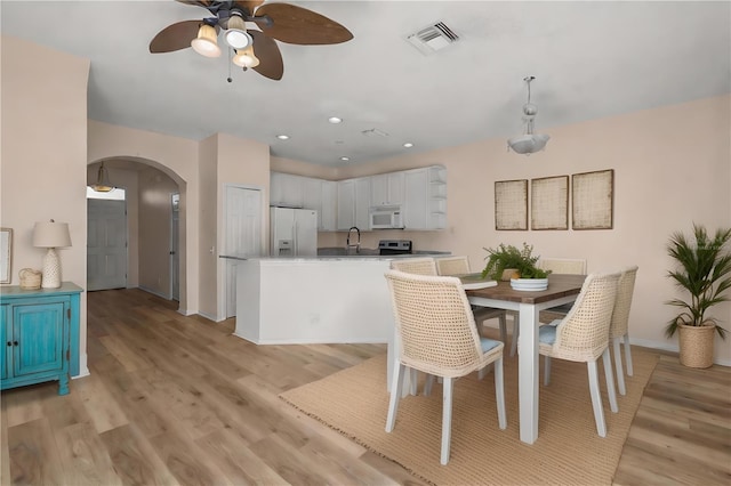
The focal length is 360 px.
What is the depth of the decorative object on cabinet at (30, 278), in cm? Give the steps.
Edges: (18, 278), (41, 278)
Real size ≈ 16.9 cm
Size in pixels = 41 − 18 = 23 px
Distance = focal length × real size / size in pixels = 360 × 16.9 / 23 = 264.5 cm
